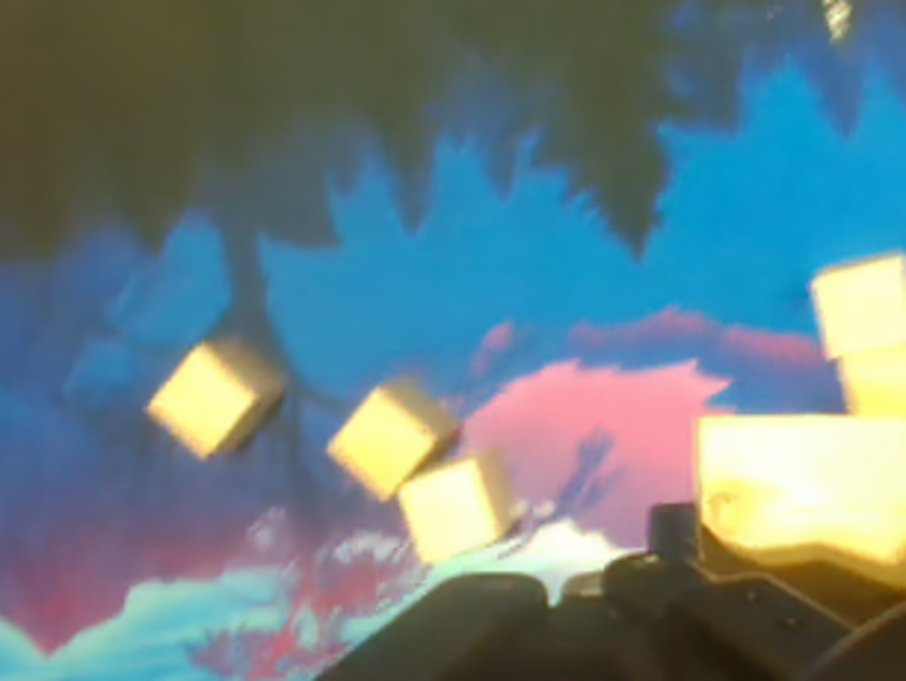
Q: Can you estimate how wide the cube located at x=395, y=436 actually is in inches?
A: roughly 1.5 inches
